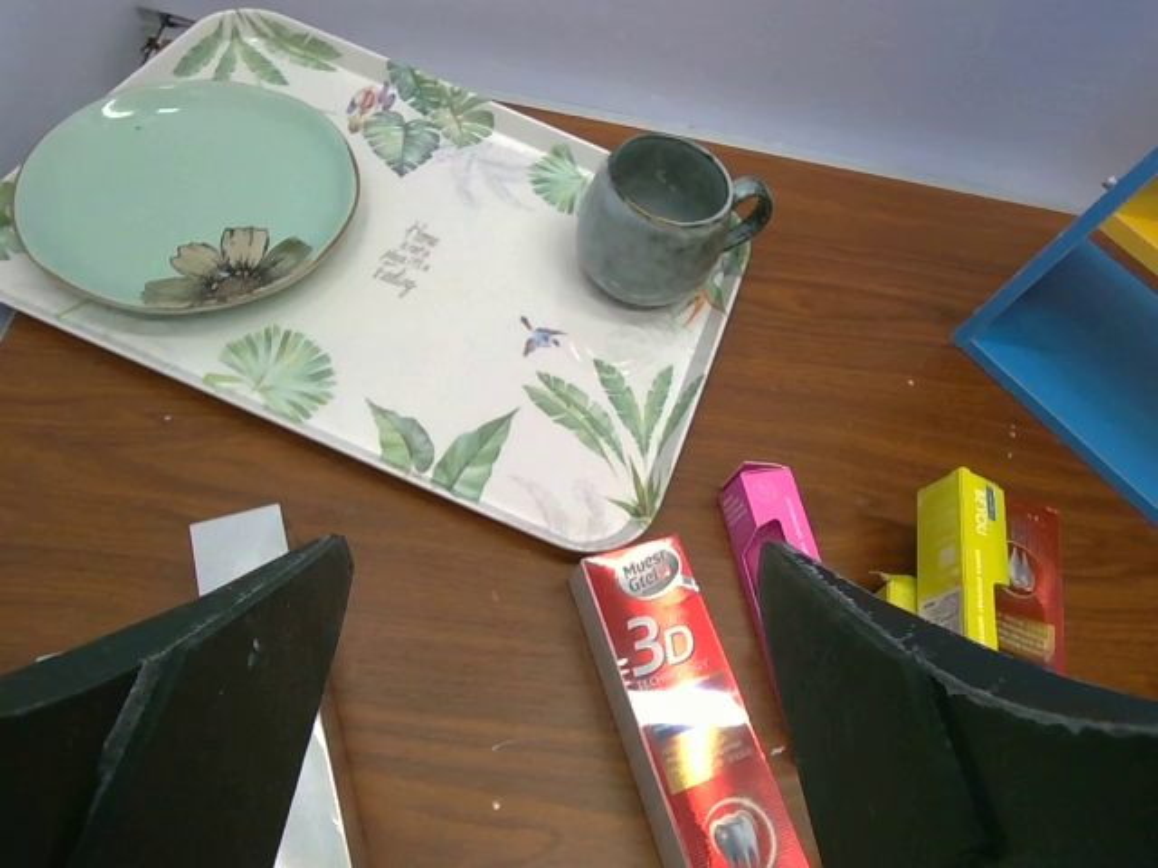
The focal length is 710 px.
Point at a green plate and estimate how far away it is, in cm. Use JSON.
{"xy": [190, 198], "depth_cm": 44.9}
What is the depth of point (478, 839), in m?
0.332
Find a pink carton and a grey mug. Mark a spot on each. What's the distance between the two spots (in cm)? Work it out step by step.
Pink carton: pixel (762, 505), depth ≈ 40.2 cm
Grey mug: pixel (657, 225), depth ≈ 41.2 cm
Gap in the image plane ≈ 17.3 cm
Depth gap = 41.2 - 40.2 = 1.0 cm
Total distance = √(gap in the image plane² + depth gap²) = √(17.3² + 1.0²) = 17.3 cm
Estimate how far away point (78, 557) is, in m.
0.355
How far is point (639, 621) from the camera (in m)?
0.356
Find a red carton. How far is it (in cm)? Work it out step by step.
Pixel: (706, 782)
Edges: (622, 740), (739, 696)
Apparent size = √((739 - 622)² + (740 - 696)²) = 125 px
Real size ≈ 6.2 cm
Distance from the camera = focal length · real size / apparent size = 710 · 6.2 / 125 = 35.2 cm
